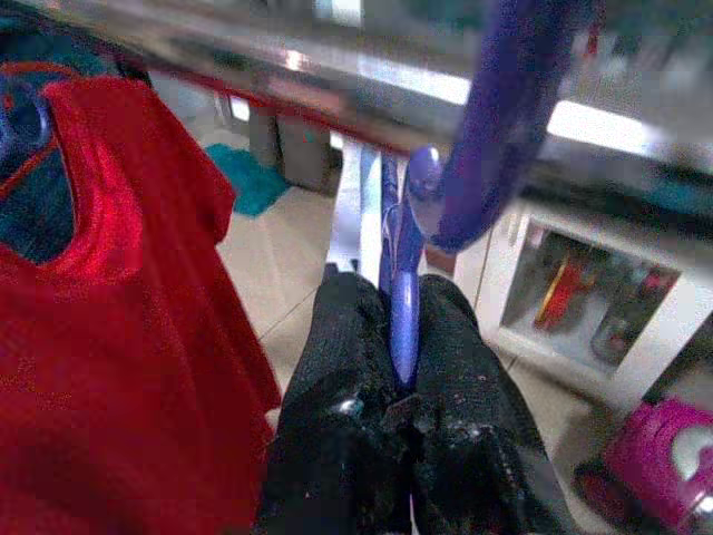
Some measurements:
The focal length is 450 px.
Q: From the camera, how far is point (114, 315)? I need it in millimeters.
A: Close to 303 mm.
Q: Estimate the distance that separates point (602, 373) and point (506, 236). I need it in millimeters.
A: The distance is about 362 mm.
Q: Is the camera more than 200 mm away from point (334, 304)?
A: No.
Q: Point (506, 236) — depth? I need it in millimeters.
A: The camera is 817 mm from point (506, 236).
